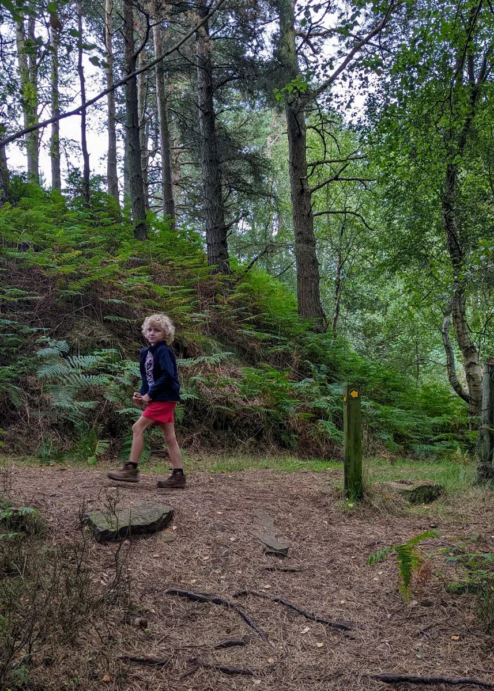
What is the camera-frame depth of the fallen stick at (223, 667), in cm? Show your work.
Opposite edges: (186, 660), (253, 675)
Actual size across the view ≈ 37.2 cm
Size in the image = sqrt((253 - 186)^2 + (675 - 660)^2) = 69 px
Focal length ≈ 460 px
Depth = focal length * actual size / size in the image = 460 * 37.2 / 69 = 248.0 cm
